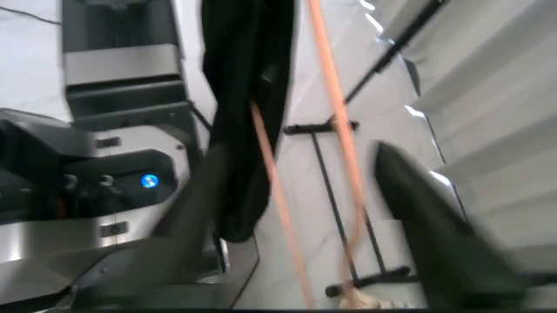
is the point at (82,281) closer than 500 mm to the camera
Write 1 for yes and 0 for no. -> 1
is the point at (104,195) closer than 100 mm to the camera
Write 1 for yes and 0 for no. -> 0
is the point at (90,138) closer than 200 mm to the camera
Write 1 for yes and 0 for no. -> 0
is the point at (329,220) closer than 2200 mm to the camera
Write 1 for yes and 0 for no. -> 1
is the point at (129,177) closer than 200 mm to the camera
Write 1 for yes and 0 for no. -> 0
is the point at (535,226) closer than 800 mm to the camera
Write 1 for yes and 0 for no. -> 0
